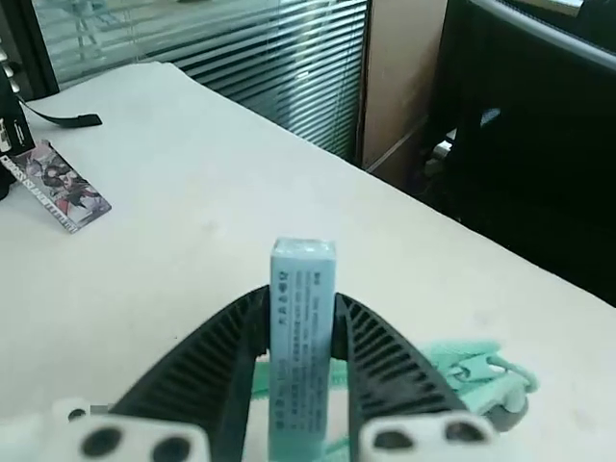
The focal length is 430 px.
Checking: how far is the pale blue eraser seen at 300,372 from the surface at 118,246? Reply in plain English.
Straight-line distance, the pale blue eraser seen at 300,372 to the surface at 118,246: 374 millimeters.
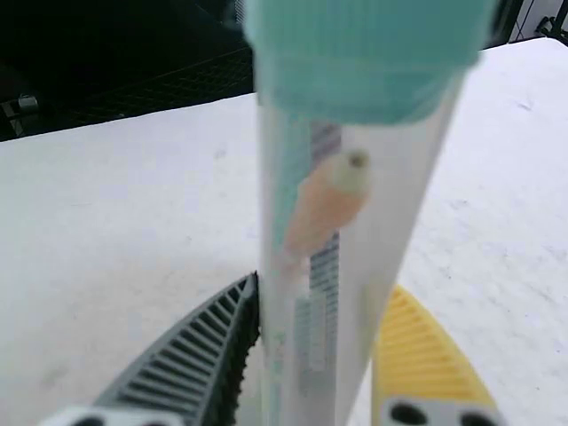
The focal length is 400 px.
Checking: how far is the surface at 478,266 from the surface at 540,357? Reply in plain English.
Straight-line distance, the surface at 478,266 to the surface at 540,357: 73 millimeters.
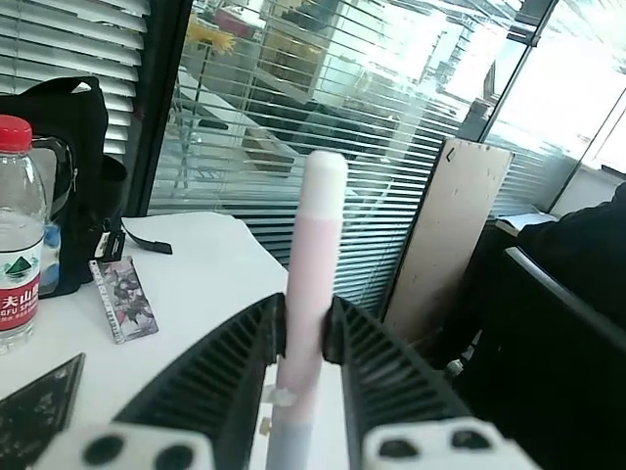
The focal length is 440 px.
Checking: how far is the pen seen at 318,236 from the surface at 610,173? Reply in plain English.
Straight-line distance, the pen seen at 318,236 to the surface at 610,173: 1963 millimeters.
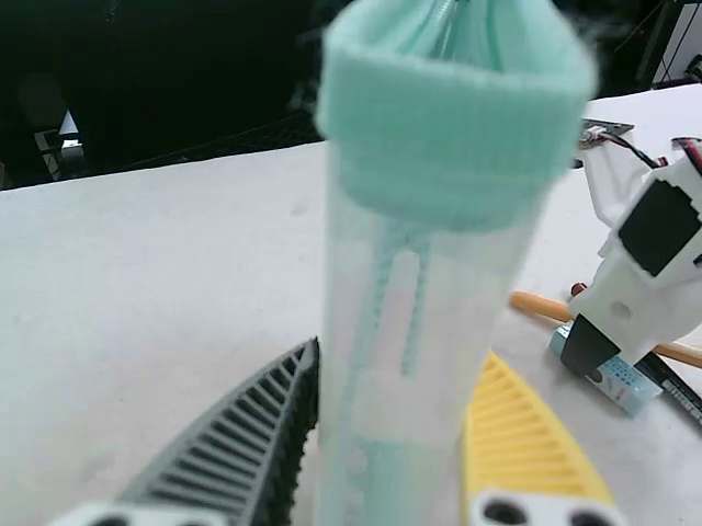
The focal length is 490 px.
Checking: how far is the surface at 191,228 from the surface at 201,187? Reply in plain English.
Straight-line distance, the surface at 191,228 to the surface at 201,187: 62 millimeters.
